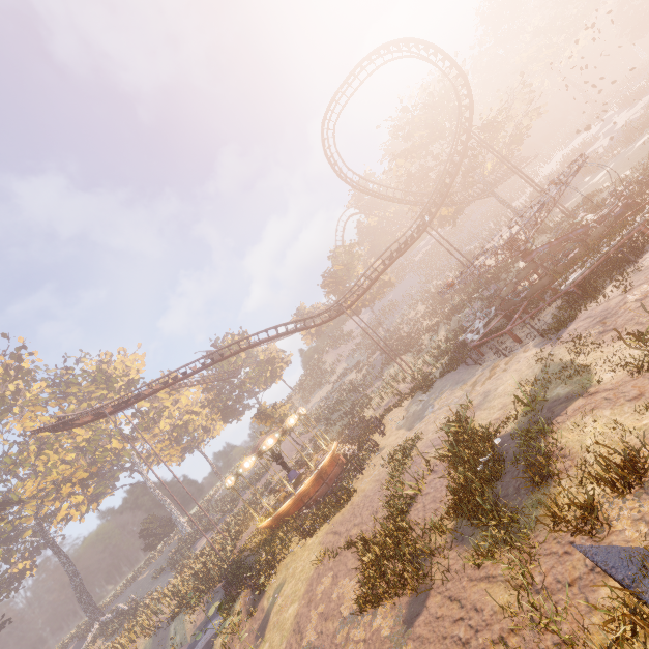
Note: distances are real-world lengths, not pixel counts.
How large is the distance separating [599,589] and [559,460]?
9.82 feet

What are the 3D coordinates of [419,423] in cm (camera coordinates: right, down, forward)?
(509, 528, 1761)

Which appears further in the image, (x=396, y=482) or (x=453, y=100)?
(x=453, y=100)

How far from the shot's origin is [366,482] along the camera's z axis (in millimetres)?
16452

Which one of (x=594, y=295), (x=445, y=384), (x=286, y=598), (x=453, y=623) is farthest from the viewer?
(x=445, y=384)

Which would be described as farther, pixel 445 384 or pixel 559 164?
pixel 559 164

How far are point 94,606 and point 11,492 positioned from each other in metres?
18.5

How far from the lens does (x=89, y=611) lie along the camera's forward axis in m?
43.7

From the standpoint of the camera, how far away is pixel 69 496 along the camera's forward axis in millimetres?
44152

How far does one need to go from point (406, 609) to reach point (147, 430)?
58886mm

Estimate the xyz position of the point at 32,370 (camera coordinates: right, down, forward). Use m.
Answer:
(-46.14, 7.19, 52.92)

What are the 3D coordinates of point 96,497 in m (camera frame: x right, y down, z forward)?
(-32.66, 24.82, 48.10)

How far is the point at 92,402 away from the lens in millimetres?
50072

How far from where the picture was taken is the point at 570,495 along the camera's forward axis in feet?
20.5

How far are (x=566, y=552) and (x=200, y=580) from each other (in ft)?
96.0

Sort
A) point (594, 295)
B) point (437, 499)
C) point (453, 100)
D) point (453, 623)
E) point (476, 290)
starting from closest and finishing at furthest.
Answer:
point (453, 623)
point (437, 499)
point (594, 295)
point (476, 290)
point (453, 100)

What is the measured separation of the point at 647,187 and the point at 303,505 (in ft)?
90.0

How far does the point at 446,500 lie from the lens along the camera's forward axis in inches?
374

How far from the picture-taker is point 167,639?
2309cm

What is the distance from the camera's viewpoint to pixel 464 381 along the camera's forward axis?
17.5 meters

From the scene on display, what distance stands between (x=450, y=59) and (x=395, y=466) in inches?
1202

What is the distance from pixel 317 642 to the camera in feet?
29.8

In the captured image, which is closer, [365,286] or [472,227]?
[365,286]
